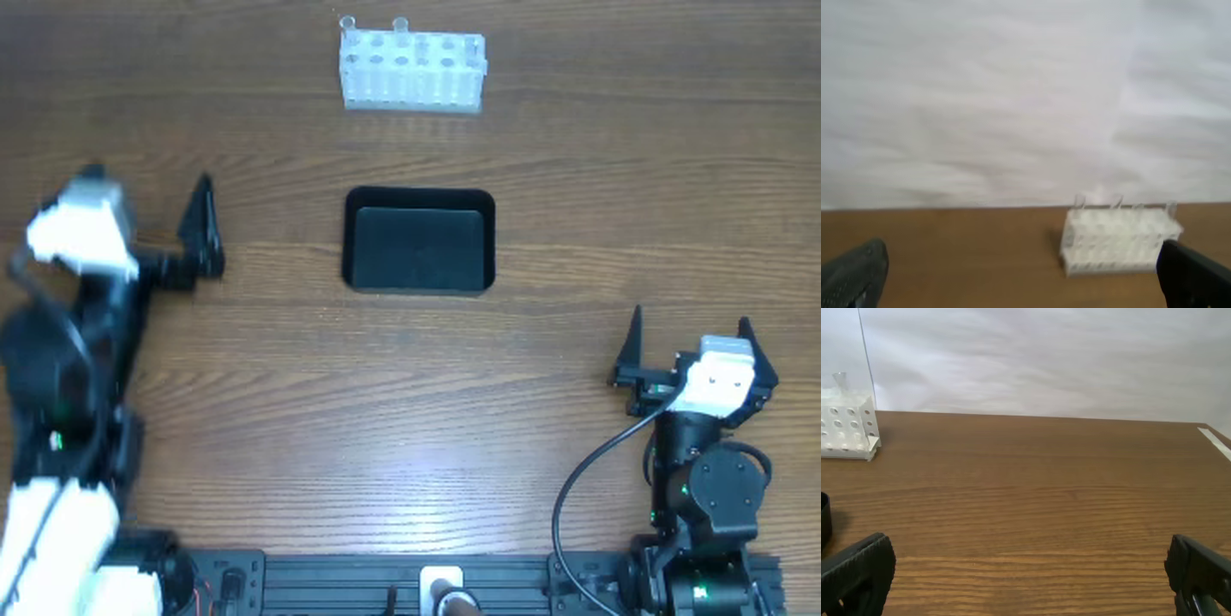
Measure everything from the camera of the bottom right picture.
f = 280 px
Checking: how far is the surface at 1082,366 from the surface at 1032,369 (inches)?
4.1 in.
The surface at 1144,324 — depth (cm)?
55.5 cm.
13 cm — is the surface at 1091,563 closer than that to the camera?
Nope.
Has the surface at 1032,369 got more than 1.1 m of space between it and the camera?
Nope.
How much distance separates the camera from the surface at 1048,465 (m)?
0.477 m.
